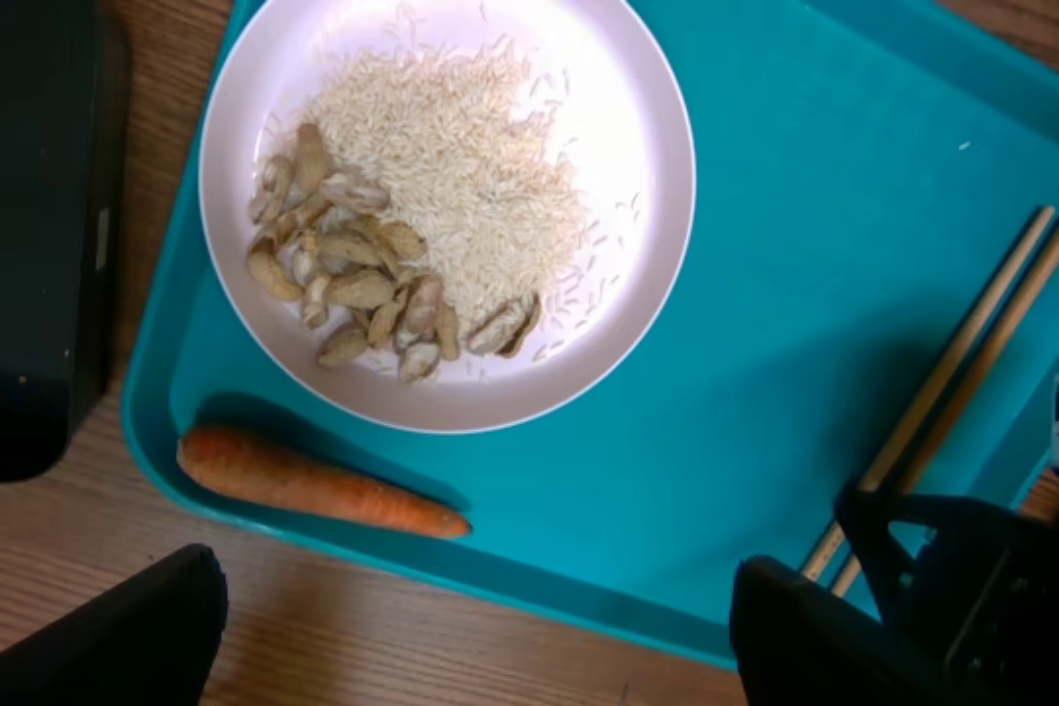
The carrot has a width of 2.2 cm.
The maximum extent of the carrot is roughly 12.2 cm.
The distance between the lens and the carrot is 25.8 cm.
